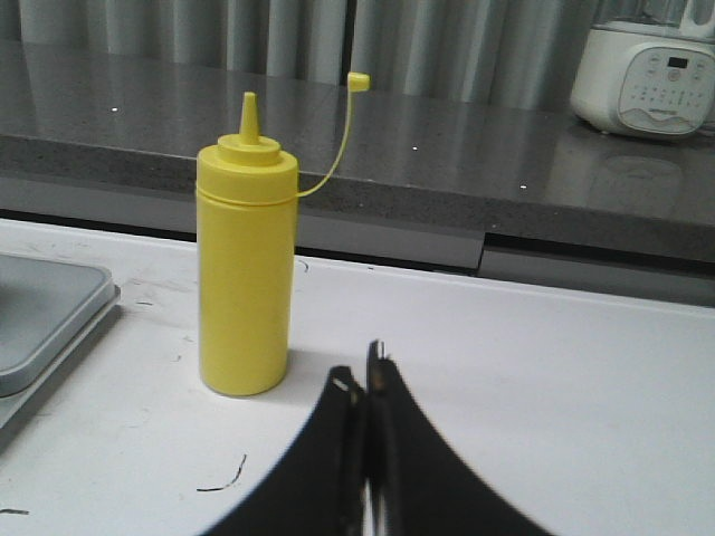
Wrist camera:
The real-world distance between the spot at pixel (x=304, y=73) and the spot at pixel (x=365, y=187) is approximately 0.681 m.
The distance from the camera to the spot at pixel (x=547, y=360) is 0.474 m.
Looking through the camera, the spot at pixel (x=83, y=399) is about 0.365 m away.
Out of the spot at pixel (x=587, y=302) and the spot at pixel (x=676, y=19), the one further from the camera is the spot at pixel (x=676, y=19).
